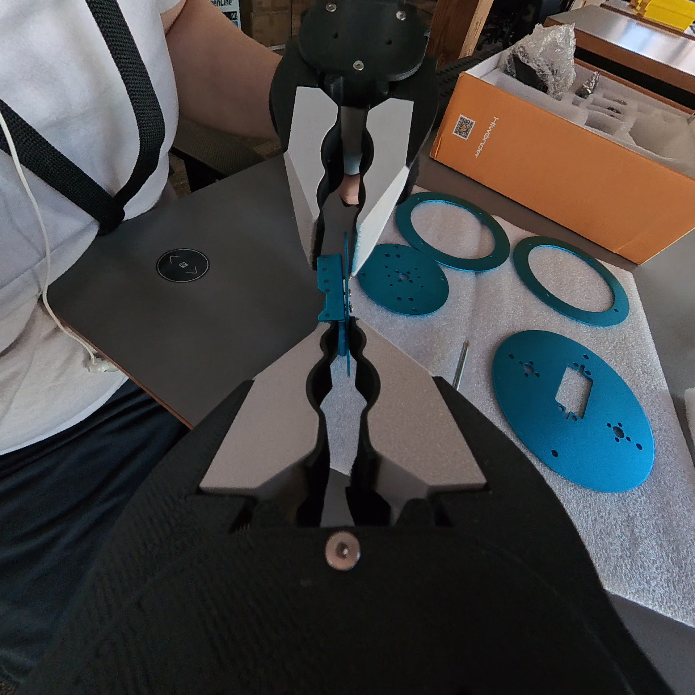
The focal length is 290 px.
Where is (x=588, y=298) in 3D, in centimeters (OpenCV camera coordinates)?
(23.3, -4.7, 28.2)

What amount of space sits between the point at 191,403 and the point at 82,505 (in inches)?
7.41

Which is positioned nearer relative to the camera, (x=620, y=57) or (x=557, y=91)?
(x=557, y=91)

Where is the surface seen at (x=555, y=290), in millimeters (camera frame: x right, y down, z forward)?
(198, -54, 277)

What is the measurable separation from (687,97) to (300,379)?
1563 mm

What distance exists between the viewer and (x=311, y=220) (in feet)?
0.499

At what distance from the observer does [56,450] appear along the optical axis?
25.6cm

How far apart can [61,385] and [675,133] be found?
0.772 m

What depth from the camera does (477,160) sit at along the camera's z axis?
0.353 meters

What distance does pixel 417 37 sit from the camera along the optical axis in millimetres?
164

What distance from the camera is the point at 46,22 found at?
138 mm

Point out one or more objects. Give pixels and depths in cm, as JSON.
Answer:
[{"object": "rectangular cut-out", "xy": [574, 392], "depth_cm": 21.7}, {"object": "white foam mat", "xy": [432, 338], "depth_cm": 21.8}, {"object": "small holed disc", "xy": [402, 278], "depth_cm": 24.6}, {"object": "orange box", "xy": [564, 169], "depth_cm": 31.6}]

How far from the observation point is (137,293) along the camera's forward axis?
19.4cm

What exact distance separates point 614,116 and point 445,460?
0.591 meters

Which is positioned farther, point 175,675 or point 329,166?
point 329,166

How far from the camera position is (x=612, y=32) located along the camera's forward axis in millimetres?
1064

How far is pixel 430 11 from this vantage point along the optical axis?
13.387ft

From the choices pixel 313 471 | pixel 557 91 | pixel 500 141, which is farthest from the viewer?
pixel 557 91
